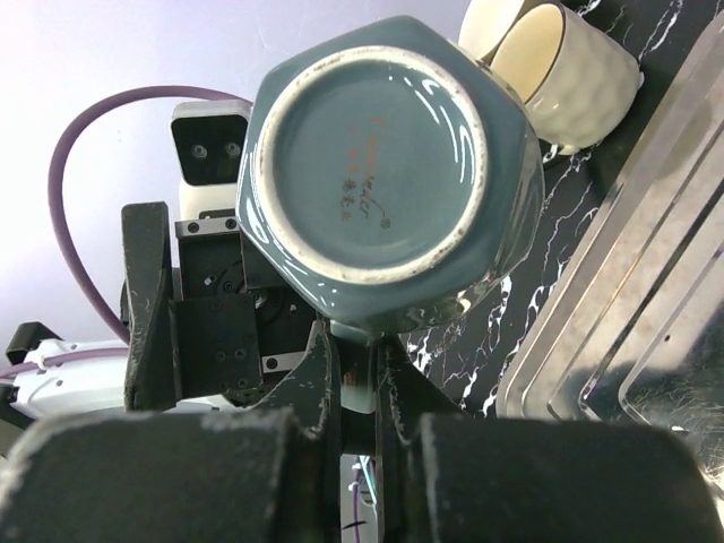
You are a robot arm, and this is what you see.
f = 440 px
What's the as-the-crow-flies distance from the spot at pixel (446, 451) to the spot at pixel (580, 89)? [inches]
13.6 inches
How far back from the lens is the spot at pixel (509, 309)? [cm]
Close to 41.0 centimeters.
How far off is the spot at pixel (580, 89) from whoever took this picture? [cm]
Depth: 31.4 centimeters.
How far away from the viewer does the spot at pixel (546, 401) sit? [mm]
About 344 millimeters from the camera.
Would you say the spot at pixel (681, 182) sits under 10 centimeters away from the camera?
no
